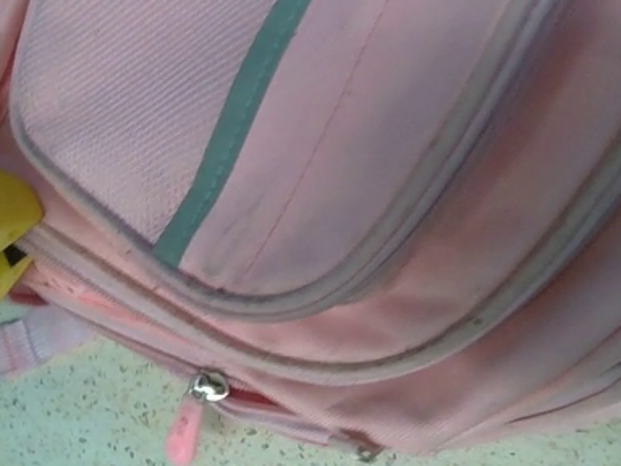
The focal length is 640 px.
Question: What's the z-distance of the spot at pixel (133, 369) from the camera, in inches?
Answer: 10.8 inches

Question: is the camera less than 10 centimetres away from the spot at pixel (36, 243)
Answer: no

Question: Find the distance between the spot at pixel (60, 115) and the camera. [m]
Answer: 0.176 metres

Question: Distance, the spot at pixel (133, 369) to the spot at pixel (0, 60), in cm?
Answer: 13.6 centimetres

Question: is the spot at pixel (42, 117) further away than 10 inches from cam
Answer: no

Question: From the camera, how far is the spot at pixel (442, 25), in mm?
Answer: 118 millimetres

